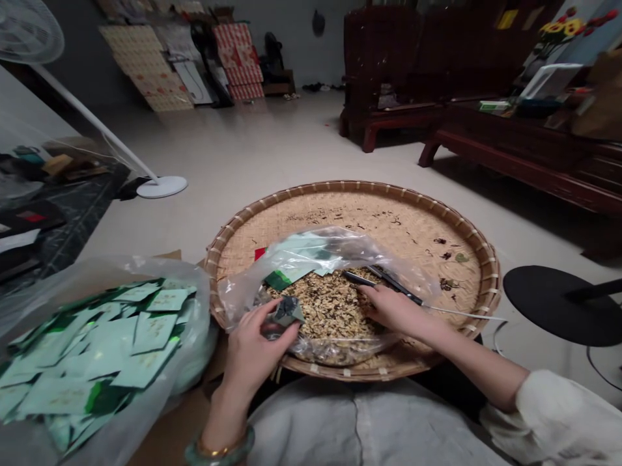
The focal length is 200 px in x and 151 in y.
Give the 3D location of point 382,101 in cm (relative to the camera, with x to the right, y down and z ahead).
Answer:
(58.2, -141.1, 160.7)

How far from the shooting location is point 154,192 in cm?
161.7

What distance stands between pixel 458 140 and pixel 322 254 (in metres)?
1.57

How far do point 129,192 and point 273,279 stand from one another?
1913 millimetres

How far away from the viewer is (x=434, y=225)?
580mm

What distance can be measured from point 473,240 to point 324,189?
1.608 ft

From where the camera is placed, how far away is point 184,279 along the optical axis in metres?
0.49

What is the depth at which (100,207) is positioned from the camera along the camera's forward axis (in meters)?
1.58

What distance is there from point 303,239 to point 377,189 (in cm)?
38.0

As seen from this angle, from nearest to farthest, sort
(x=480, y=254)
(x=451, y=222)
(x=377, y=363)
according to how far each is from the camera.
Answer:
(x=377, y=363) → (x=480, y=254) → (x=451, y=222)

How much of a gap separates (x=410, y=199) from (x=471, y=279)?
0.35m

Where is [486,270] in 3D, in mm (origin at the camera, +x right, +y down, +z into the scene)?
(387, 109, 423)

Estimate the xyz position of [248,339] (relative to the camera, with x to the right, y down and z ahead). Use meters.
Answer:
(-0.077, 0.177, 0.261)

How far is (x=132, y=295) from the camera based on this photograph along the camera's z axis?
494mm

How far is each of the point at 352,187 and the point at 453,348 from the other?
0.62 meters

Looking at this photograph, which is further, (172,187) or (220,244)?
(172,187)

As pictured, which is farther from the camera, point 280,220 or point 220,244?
point 280,220

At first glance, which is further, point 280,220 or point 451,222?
point 280,220

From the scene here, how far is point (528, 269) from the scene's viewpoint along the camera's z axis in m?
0.92

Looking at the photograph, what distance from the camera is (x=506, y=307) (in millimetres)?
799

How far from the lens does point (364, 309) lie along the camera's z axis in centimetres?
40.6

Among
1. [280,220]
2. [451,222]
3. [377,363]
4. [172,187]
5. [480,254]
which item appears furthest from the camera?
[172,187]

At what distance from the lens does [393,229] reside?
0.59 metres
